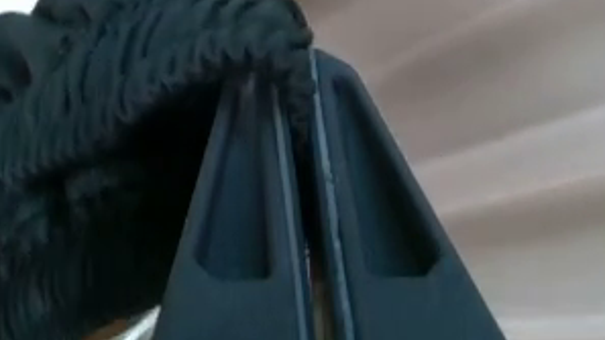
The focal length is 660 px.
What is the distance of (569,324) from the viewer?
75.7 cm

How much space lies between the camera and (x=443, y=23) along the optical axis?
2.219 feet

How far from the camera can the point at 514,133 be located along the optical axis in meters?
0.694

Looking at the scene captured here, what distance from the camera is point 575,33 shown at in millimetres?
619

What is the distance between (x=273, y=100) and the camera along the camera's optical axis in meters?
0.104

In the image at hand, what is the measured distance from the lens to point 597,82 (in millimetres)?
625

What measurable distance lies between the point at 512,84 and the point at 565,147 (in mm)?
78

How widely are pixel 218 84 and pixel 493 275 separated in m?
0.740

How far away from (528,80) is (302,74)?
0.605 metres

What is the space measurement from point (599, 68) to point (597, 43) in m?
0.023

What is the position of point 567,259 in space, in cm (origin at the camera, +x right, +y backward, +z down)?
(27.9, -73.8, 9.3)

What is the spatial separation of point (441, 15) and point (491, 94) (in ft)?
0.318

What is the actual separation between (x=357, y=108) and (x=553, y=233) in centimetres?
68.1

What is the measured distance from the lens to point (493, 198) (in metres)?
0.745

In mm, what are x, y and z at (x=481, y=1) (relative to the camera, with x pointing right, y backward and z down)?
(174, -644, -165)

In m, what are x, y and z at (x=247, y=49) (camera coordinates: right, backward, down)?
(-0.009, -0.107, -0.020)

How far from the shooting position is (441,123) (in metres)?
0.743

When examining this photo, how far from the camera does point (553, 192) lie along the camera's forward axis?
2.306 feet
